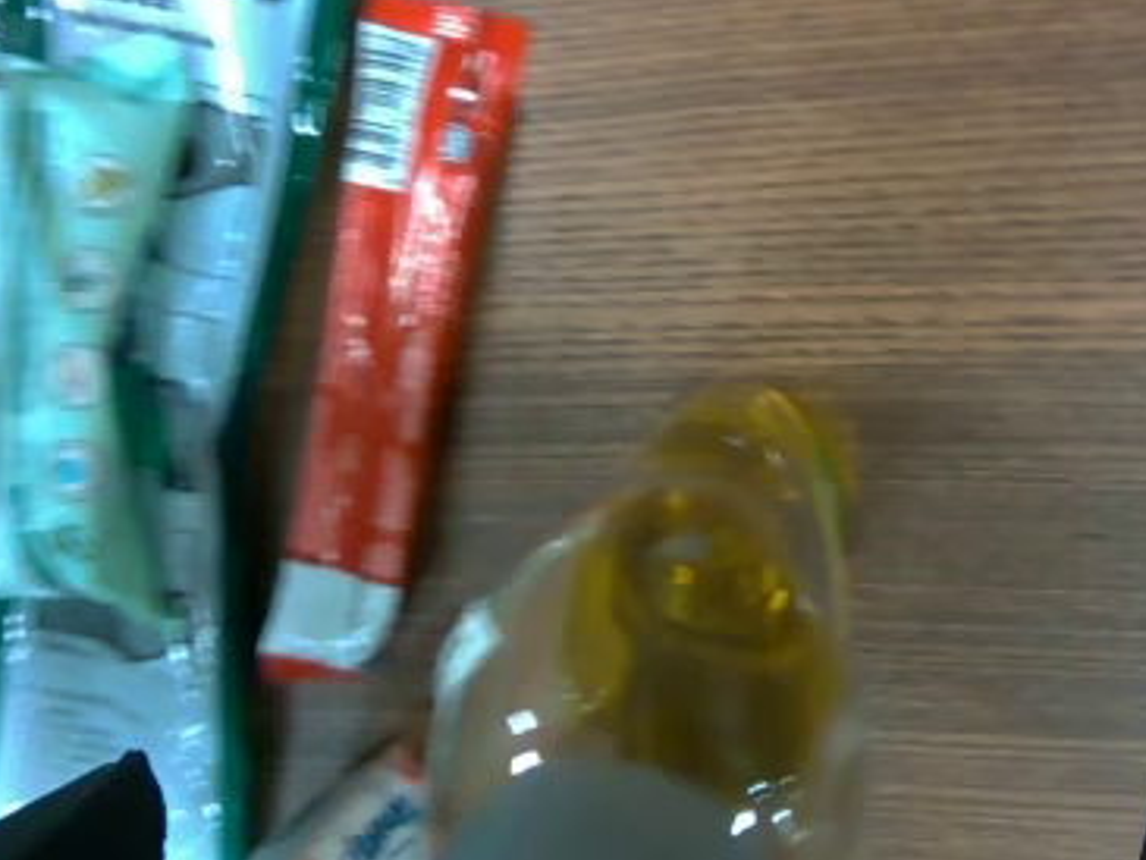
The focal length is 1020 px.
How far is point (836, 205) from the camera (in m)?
0.21
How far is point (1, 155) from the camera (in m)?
0.19
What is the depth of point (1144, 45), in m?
0.19
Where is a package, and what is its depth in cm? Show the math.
Position in the image: (434, 48)
Edge pixels: (331, 676), (448, 5)
Apparent size = sqrt((448 - 331)^2 + (676 - 5)^2) = 681 px
Physical size: about 14.7 cm
Distance = focal length * physical size / apparent size = 1020 * 14.7 / 681 = 22.0 cm
